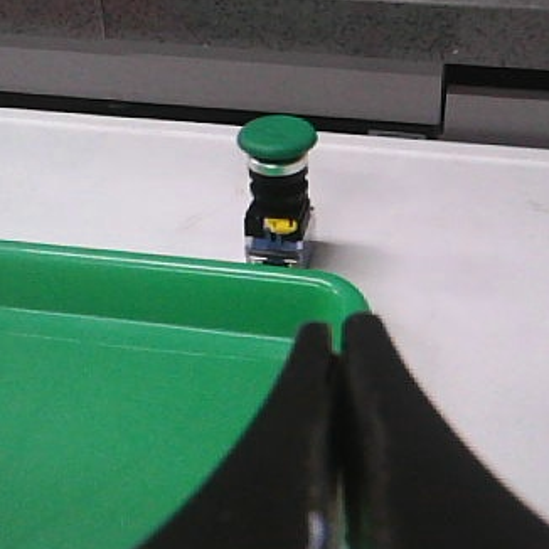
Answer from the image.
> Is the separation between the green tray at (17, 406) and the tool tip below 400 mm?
Yes
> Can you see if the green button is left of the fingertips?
Yes
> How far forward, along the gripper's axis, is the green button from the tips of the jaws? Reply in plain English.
274 mm forward.
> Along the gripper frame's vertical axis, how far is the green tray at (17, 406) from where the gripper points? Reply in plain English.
It's 147 mm down.
